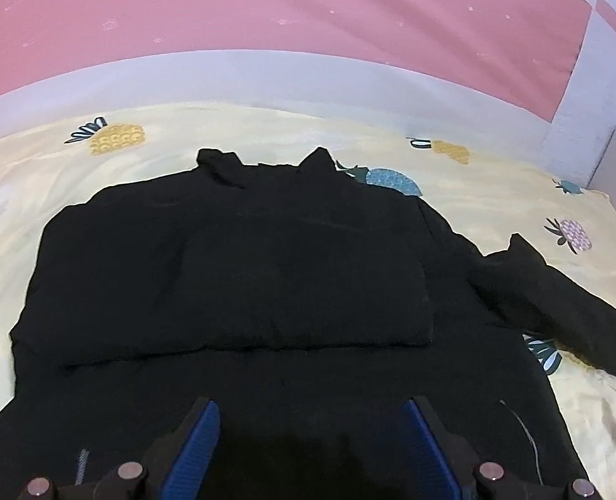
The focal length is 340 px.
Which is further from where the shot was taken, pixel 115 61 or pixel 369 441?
pixel 115 61

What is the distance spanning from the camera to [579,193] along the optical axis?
819mm

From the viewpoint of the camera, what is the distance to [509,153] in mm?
835

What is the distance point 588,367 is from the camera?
12.78 inches

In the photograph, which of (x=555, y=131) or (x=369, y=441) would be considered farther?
(x=555, y=131)

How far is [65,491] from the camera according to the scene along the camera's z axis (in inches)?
2.08

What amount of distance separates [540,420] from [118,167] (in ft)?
2.14

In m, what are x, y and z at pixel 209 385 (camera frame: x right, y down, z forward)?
(-0.073, 0.097, 0.226)

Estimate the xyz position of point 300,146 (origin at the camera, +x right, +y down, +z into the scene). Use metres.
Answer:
(-0.014, -0.195, 0.617)

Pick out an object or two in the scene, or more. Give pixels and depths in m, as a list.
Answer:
- black jacket (260, 276): 0.276 m

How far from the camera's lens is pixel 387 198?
0.46 m

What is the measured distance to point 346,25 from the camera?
607 millimetres

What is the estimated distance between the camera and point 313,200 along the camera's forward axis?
416 millimetres

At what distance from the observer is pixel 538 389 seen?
0.25 meters

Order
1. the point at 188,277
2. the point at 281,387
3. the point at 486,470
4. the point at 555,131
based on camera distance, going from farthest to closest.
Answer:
the point at 555,131, the point at 188,277, the point at 281,387, the point at 486,470

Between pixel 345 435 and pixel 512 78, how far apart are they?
0.92 metres

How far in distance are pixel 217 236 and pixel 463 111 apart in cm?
73.6

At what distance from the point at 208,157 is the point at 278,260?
0.24 metres
